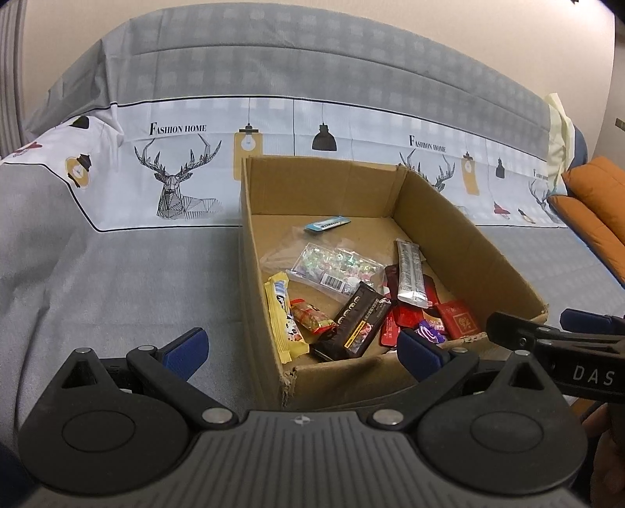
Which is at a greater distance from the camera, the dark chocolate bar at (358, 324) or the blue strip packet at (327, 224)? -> the blue strip packet
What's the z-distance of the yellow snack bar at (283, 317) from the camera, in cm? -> That's 26.8 cm.
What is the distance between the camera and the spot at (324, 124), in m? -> The spot at (324, 124) sits about 0.608 m away.
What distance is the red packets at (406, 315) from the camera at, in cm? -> Around 32.1 cm.
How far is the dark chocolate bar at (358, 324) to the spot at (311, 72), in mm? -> Estimated: 567 mm.
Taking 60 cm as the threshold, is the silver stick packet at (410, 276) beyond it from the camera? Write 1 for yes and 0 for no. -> 0
